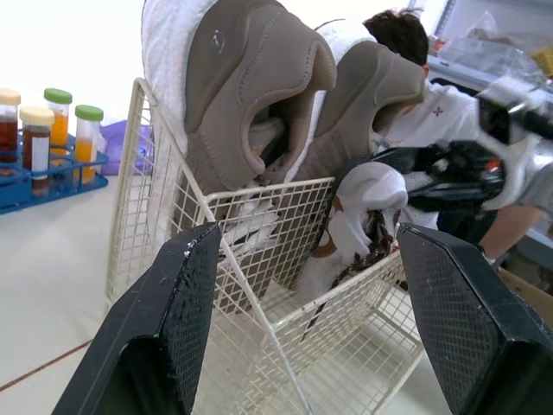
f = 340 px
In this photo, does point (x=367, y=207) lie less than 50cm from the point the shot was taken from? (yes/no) Yes
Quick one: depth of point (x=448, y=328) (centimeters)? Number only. 7.3
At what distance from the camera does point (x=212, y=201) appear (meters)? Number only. 0.206
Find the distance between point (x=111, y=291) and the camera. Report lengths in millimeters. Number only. 299
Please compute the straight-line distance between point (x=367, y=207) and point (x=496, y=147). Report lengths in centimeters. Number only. 12.3
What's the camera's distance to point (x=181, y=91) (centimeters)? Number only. 19.5
